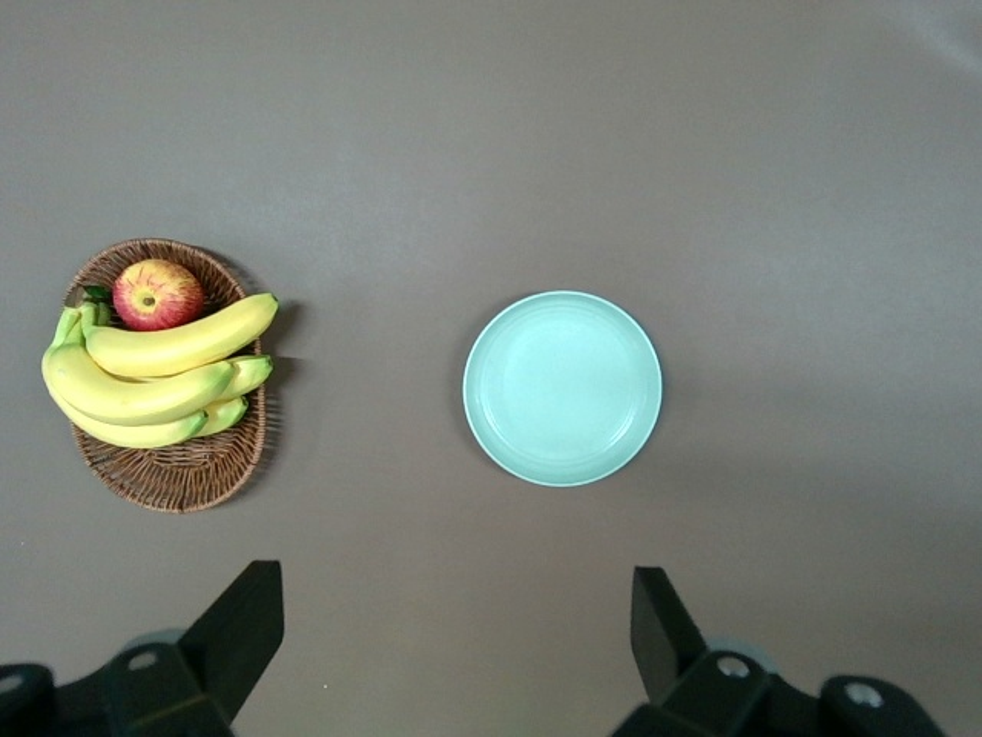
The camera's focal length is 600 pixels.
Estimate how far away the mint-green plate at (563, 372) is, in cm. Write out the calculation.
Actual size ~ 19.7 cm
Edge pixels: (464, 389), (660, 389)
Size in the image = 660 - 464 = 196 px
Depth = focal length * actual size / size in the image = 600 * 19.7 / 196 = 60.3 cm
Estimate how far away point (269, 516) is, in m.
0.647
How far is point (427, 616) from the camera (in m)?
0.658
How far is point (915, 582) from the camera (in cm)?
63.9
